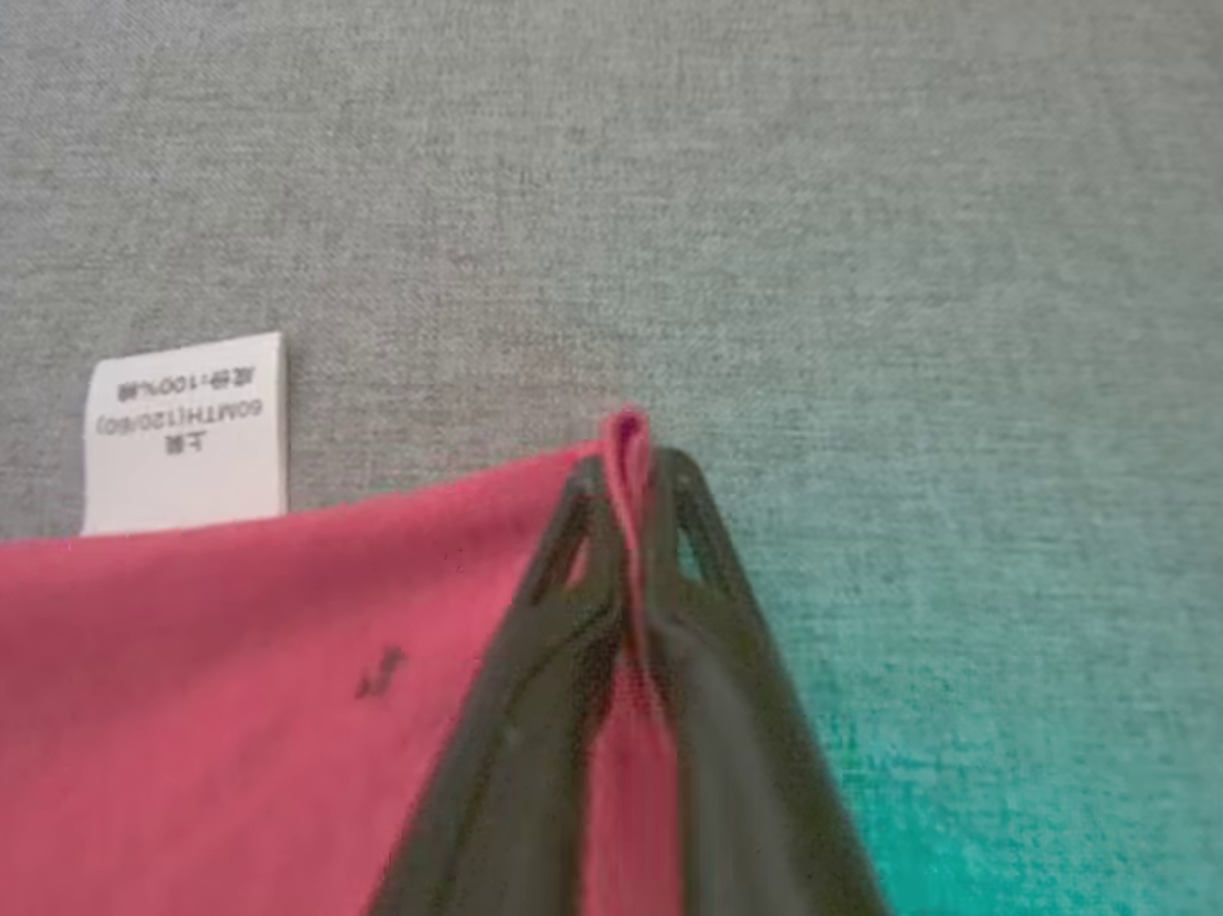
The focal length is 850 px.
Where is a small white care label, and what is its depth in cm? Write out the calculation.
Pixel: (181, 405)
Edge pixels: (85, 441), (284, 426)
Apparent span = √((284 - 85)² + (441 - 426)²) = 200 px
Real span ≈ 2.7 cm
Depth = focal length × real span / apparent span = 850 × 2.7 / 200 = 11.5 cm
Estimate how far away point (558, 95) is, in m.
0.13
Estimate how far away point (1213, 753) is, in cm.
9.5
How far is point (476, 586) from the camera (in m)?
0.10
